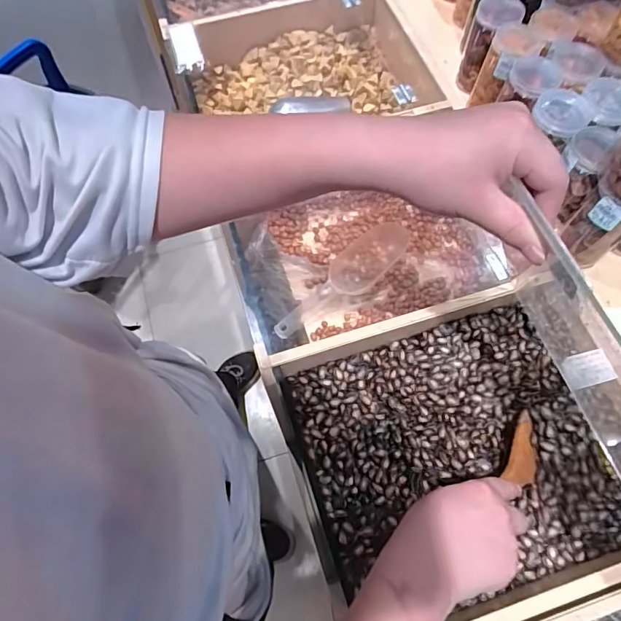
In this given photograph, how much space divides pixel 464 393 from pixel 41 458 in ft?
1.646

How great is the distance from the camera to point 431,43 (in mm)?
815

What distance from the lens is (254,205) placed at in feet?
1.069

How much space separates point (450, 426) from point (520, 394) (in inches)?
3.66

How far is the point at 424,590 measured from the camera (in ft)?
1.147

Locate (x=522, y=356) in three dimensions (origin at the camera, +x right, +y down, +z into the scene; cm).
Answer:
(27.3, 5.8, 60.5)

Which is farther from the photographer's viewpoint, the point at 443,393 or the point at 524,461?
the point at 443,393

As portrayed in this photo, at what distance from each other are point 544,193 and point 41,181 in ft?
1.039

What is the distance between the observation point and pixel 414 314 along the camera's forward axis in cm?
59.4

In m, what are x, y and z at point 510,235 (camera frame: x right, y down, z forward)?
(0.126, -0.047, 0.296)

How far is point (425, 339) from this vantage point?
62.3cm

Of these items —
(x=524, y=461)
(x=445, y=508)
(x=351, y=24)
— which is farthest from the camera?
(x=351, y=24)

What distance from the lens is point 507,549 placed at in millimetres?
384

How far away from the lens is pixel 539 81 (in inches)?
24.50

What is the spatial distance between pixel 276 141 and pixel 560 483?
487 millimetres

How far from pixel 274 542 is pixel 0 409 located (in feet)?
4.199

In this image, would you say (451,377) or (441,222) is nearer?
(451,377)

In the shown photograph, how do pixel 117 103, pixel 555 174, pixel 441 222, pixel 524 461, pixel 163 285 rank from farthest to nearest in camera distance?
pixel 163 285 > pixel 441 222 > pixel 524 461 > pixel 117 103 > pixel 555 174

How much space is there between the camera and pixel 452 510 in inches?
15.65

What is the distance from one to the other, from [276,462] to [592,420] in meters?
1.052

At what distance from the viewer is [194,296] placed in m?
1.724

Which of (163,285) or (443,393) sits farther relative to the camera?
(163,285)

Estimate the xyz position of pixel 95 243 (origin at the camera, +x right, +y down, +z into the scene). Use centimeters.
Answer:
(-14.9, -4.7, 32.5)
